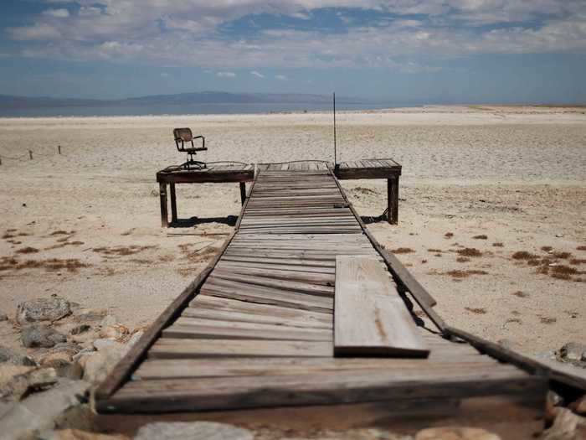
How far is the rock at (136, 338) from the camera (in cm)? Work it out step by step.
Edges: (143, 330), (129, 347)
Actual span ≈ 23.2 cm
Span in pixels = sqrt((143 - 129)^2 + (347 - 330)^2) = 22 px
Focal length ≈ 510 px
Distance from the camera = focal length * actual span / span in pixels = 510 * 23.2 / 22 = 537.8 cm
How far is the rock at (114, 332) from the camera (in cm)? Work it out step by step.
Edges: (100, 332), (129, 332)
Actual span ≈ 33.1 cm
Span in pixels = 129 - 100 = 29 px
Distance from the camera = focal length * actual span / span in pixels = 510 * 33.1 / 29 = 582.1 cm
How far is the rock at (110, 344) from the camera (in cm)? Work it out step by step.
Edges: (93, 347), (124, 344)
Actual span ≈ 31.2 cm
Span in pixels = sqrt((124 - 93)^2 + (347 - 344)^2) = 31 px
Distance from the camera = focal length * actual span / span in pixels = 510 * 31.2 / 31 = 513.3 cm
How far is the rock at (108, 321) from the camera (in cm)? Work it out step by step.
Edges: (100, 322), (118, 322)
Actual span ≈ 21.0 cm
Span in pixels = 118 - 100 = 18 px
Distance from the camera = focal length * actual span / span in pixels = 510 * 21.0 / 18 = 595.0 cm
